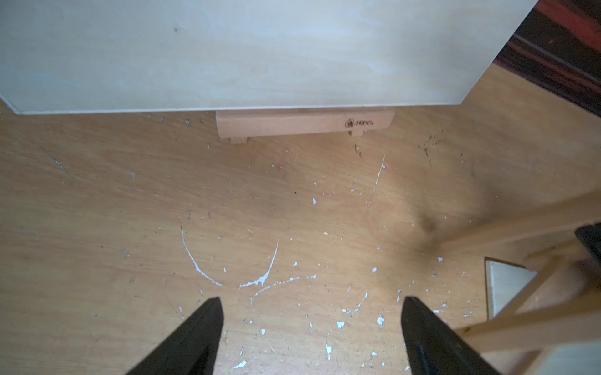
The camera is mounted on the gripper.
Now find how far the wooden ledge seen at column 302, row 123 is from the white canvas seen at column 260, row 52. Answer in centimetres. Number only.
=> 6.9
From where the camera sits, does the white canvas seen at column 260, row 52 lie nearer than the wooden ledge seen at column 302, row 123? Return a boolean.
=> True
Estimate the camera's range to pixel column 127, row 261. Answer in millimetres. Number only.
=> 192
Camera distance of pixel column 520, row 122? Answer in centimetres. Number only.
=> 41.2
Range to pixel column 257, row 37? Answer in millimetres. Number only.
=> 162
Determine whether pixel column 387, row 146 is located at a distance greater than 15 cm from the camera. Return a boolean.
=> True
